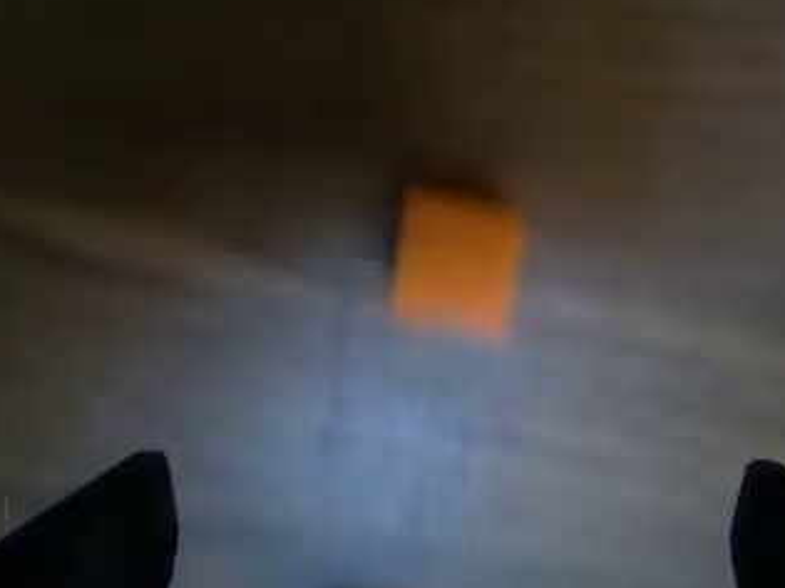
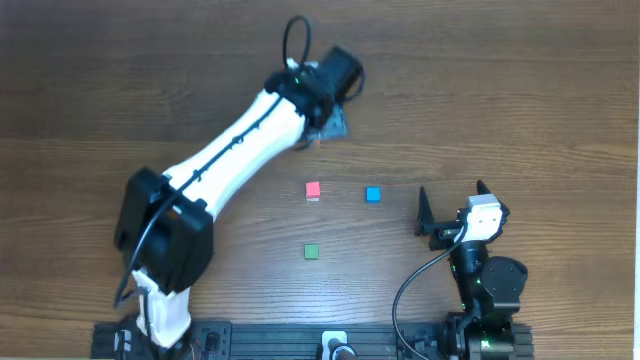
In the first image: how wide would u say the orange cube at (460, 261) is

approximately 1.0 inches

